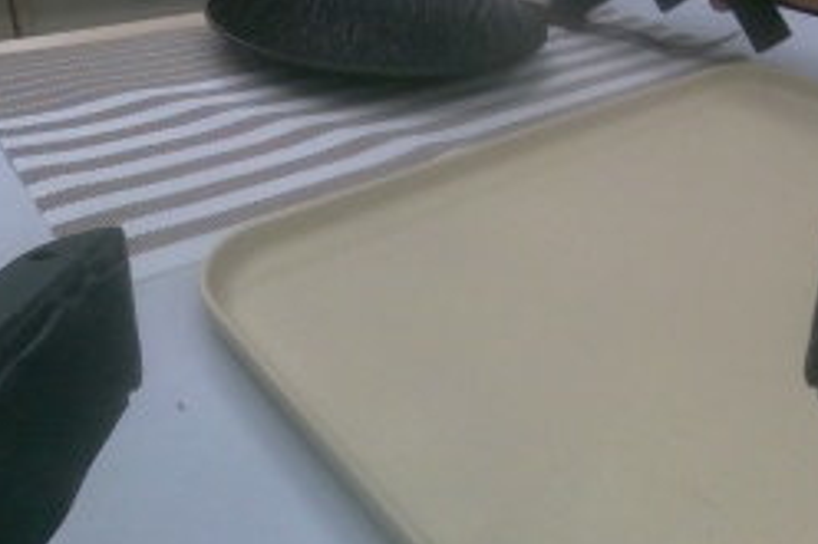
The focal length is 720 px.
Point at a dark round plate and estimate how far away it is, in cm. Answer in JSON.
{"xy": [344, 18], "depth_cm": 47.2}
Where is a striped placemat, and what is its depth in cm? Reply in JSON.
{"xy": [169, 136], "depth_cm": 33.4}
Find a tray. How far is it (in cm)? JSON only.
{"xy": [519, 321], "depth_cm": 23.4}
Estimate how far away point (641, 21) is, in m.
0.54
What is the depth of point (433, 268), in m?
0.26
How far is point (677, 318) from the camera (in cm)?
24.1
